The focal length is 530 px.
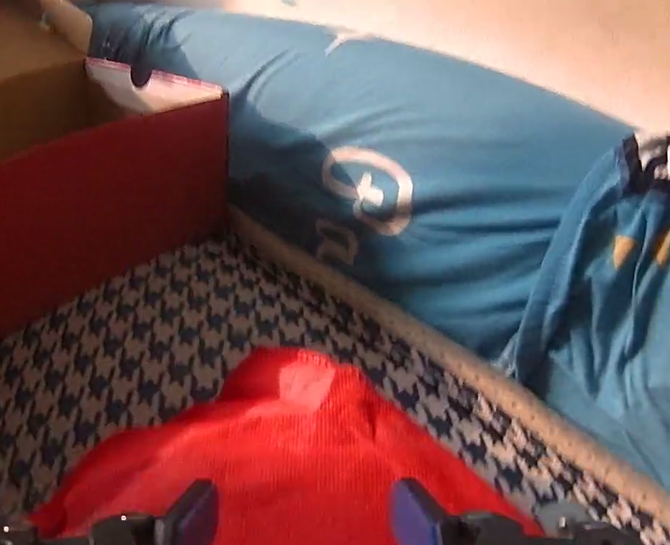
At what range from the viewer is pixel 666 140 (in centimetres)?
25.8

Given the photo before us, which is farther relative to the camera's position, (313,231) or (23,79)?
(23,79)

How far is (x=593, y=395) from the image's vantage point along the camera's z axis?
0.275m

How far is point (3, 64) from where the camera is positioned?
1.462 ft

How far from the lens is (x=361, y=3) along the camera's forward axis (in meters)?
0.431

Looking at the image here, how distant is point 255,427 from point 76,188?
19.8cm

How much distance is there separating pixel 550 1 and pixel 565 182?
0.154 m

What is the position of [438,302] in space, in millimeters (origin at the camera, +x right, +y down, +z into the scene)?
(66, 18, 337)

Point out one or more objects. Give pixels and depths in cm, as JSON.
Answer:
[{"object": "open red shoebox", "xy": [6, 230], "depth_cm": 28.4}]

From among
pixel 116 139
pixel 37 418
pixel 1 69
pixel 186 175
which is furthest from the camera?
pixel 1 69

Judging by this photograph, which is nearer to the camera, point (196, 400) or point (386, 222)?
point (196, 400)

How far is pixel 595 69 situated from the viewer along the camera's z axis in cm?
32.2

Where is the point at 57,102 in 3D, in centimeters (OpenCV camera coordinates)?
(-28.2, -18.9, 48.5)

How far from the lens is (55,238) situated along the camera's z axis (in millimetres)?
318

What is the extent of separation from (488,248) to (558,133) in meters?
0.083

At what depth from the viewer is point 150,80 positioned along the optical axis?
42.9 cm

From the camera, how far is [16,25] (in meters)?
0.506

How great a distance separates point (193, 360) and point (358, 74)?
0.233 m
